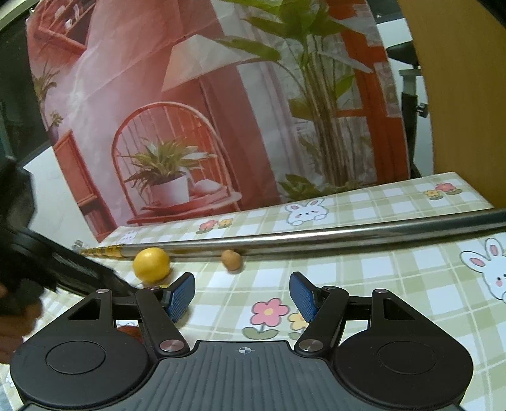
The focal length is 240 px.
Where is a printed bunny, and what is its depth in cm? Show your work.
Location: (301, 214)
Opposite edges: (289, 215), (326, 208)
Apparent size = sqrt((326 - 289)^2 + (215 - 208)^2) = 38 px
Actual size: about 6.6 cm
Depth = focal length * actual size / apparent size = 240 * 6.6 / 38 = 41.7 cm
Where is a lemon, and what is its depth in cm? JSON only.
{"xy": [151, 267], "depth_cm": 33.2}
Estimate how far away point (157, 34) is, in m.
0.479
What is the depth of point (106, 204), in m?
0.829
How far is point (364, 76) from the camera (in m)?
0.445
